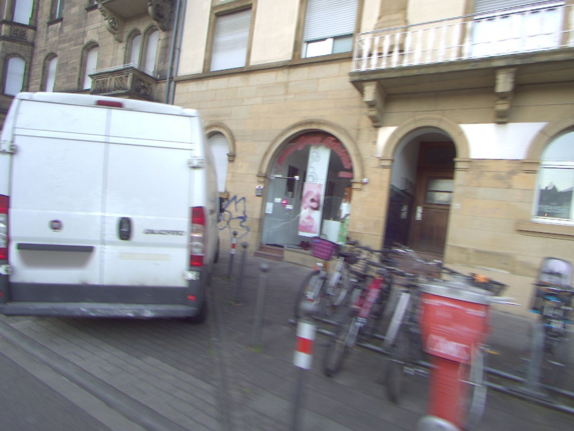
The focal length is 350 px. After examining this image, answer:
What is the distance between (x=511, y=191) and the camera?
23.0ft

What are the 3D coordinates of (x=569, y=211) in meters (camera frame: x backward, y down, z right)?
(-6.76, -0.07, 5.33)

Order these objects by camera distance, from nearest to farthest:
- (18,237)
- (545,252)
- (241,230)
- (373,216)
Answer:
(18,237) < (545,252) < (373,216) < (241,230)

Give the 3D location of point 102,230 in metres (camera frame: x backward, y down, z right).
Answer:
(-3.48, 0.14, -1.83)

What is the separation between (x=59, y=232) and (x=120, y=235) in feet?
1.89

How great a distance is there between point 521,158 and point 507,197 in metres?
0.75

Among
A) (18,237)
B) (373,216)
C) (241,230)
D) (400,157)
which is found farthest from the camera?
(241,230)

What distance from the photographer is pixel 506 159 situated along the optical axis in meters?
7.05

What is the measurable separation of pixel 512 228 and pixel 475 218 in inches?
26.7

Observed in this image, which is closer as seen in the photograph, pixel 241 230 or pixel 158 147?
pixel 158 147

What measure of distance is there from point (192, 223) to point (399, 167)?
6.67 metres

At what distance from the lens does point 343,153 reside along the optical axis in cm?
920

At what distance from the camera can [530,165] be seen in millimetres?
6865

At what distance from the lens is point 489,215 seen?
283 inches

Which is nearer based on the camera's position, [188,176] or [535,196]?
[188,176]

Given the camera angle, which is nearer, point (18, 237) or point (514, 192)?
point (18, 237)

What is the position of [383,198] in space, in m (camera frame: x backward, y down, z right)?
(-8.33, -0.38, 2.25)

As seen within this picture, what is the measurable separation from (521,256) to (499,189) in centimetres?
131

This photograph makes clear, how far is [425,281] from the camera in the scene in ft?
12.7

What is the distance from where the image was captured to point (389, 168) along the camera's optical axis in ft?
27.3

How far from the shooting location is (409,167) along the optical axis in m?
9.89

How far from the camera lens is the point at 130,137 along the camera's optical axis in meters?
3.57

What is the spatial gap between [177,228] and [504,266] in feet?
21.1
